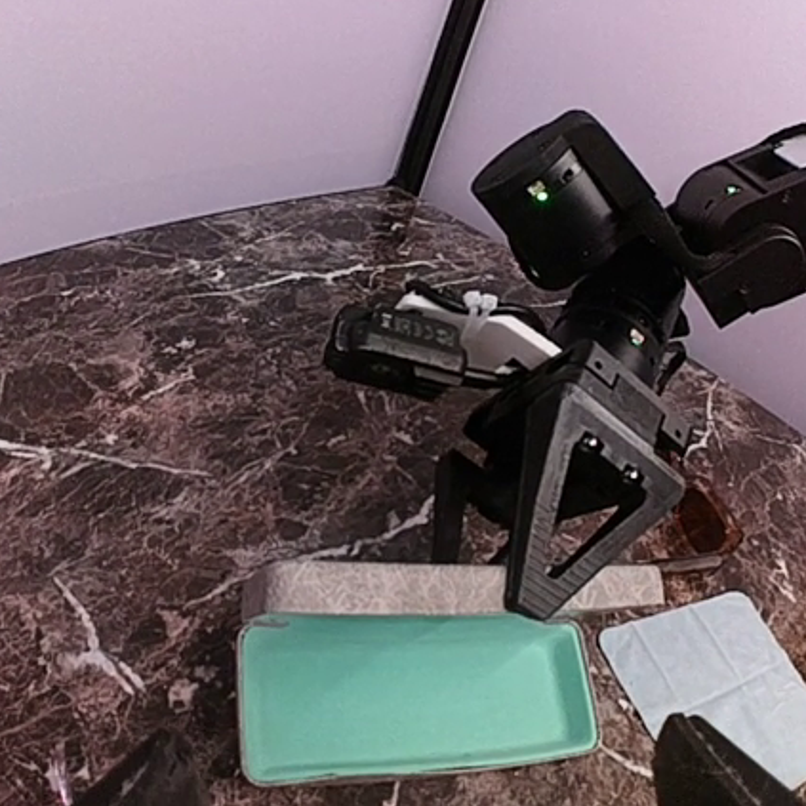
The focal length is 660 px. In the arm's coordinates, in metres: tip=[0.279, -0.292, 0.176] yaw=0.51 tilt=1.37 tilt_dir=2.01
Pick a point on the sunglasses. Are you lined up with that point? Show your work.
Sunglasses: pixel (704, 521)
Where the gripper would land if lowered vertically: below the picture
Gap right in the picture: about 0.240 m
Gap up in the picture: about 0.244 m
Picture right, in the arm's axes = (cos(yaw), sin(yaw)) = (cos(0.51), sin(0.51)) = (0.873, 0.488)
Picture up, in the arm's axes = (-sin(yaw), cos(yaw)) = (-0.488, 0.873)
Move = gap right * picture right + gap up * picture up = 0.240 * (0.873, 0.488) + 0.244 * (-0.488, 0.873) = (0.090, 0.330) m
New position = tip + move = (0.279, -0.292) + (0.090, 0.330) = (0.369, 0.038) m
Distance to move = sqrt(0.090^2 + 0.330^2) = 0.342 m
Lined up (within 0.02 m)? 0.342 >= 0.02, so no
